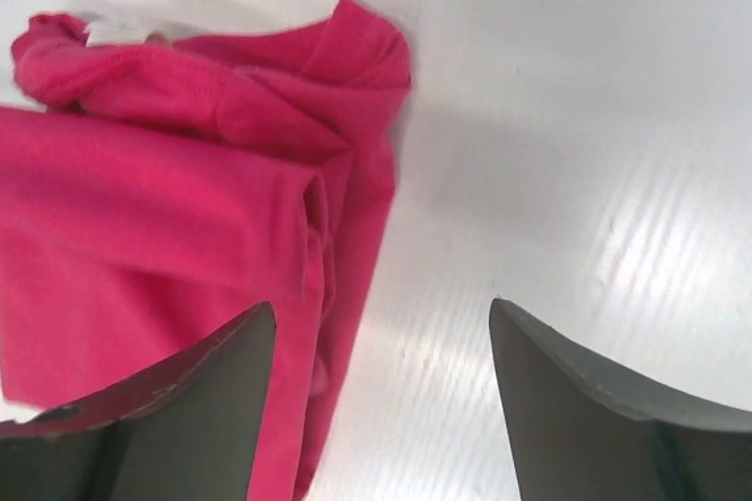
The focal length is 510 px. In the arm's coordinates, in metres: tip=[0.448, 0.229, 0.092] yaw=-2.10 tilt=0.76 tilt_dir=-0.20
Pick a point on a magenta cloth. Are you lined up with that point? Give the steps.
Magenta cloth: pixel (201, 178)
Where the gripper would land, going straight down: (442, 251)
Error right in the picture ~ -0.079 m
Error up in the picture ~ 0.035 m
Picture right, in the arm's axes = (cos(yaw), sin(yaw)) = (cos(-2.10), sin(-2.10)) = (-0.505, -0.863)
Picture up, in the arm's axes = (-sin(yaw), cos(yaw)) = (0.863, -0.505)
Move = error right * picture right + error up * picture up = -0.079 * (-0.505, -0.863) + 0.035 * (0.863, -0.505) = (0.070, 0.051) m
Target = tip + move = (0.448, 0.229) + (0.070, 0.051) = (0.518, 0.280) m
Distance to move = sqrt(0.070**2 + 0.051**2) = 0.087 m
Lined up (within 0.02 m)? 0.087 >= 0.02, so no
